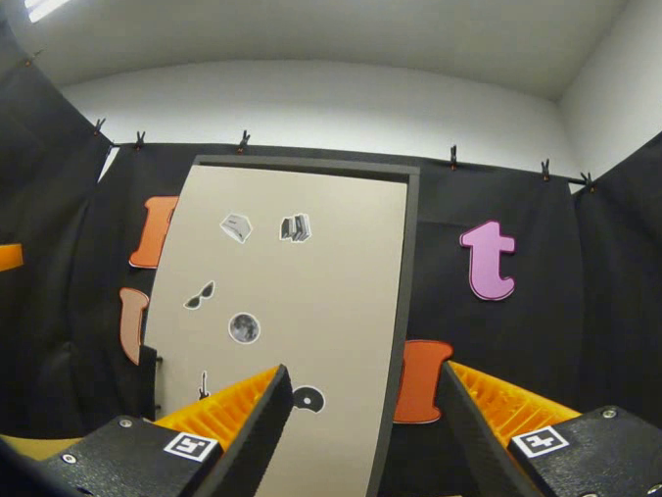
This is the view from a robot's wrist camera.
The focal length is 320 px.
Measured from the camera, is the surface at (532,421) farther than the surface at (511,370)? Answer: No.
how far away is the surface at (521,342) from the camera in this shot Answer: Roughly 0.861 metres.
Determine whether the surface at (586,24) is positioned at a distance of less than 0.4 metres from the camera. Answer: No.
What depth does the camera see the surface at (530,236) at? Answer: It's about 0.979 metres away.
Along the viewing direction, how far away is the surface at (529,379)? Answer: I'd say 0.807 metres.
Tell me the distance between the camera and the surface at (481,339). Answer: Depth: 0.893 metres.
How far is the surface at (481,339) located from the surface at (529,379)? Answer: Roughly 0.250 metres.
